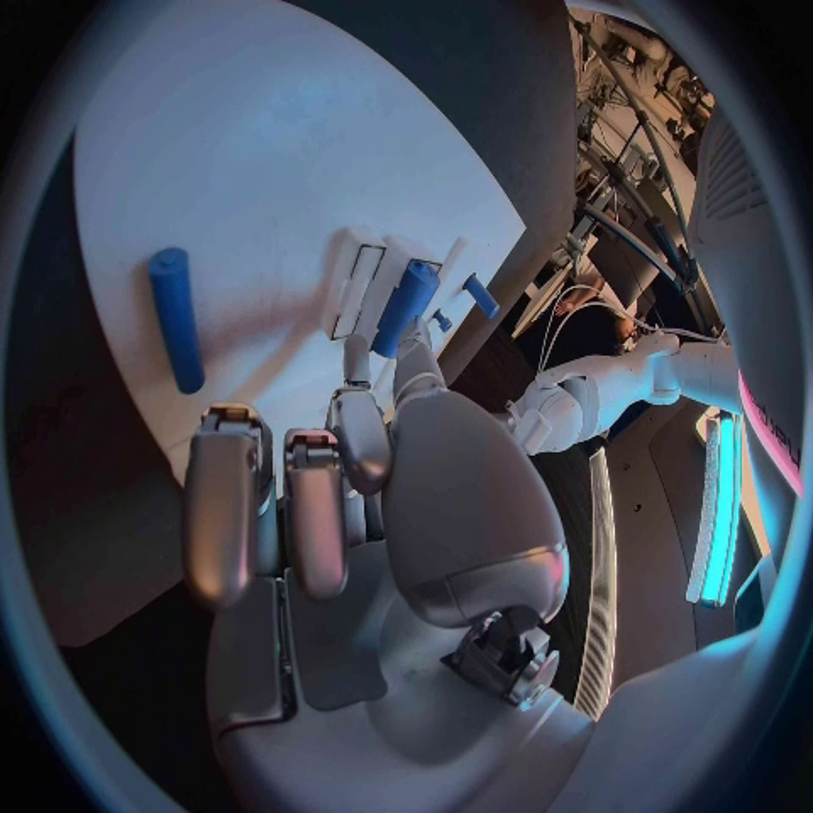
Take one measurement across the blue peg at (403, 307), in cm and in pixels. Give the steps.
True span: about 2.1 cm
Endpoints: (390, 300), (420, 316)
Apparent span = sqrt((420 - 390)^2 + (316 - 300)^2) = 34 px
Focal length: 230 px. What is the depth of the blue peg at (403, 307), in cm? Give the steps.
Distance from the camera = focal length * true span / apparent span = 230 * 2.1 / 34 = 14.2 cm
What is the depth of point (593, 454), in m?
2.449
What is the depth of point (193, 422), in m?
0.104
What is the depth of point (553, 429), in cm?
30.1
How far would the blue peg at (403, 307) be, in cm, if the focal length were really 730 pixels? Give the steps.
Distance from the camera = focal length * true span / apparent span = 730 * 2.1 / 34 = 45.1 cm
